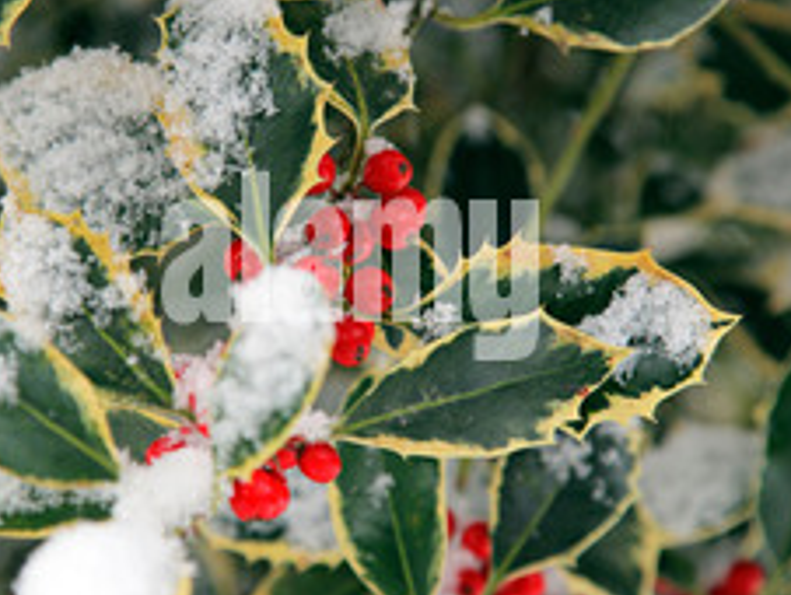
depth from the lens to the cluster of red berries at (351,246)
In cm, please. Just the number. 36.4
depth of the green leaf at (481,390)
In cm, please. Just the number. 35.0
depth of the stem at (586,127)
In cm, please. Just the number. 46.8
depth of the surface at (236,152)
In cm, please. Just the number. 34.1
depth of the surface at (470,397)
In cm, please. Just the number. 35.1
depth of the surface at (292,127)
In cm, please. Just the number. 34.2
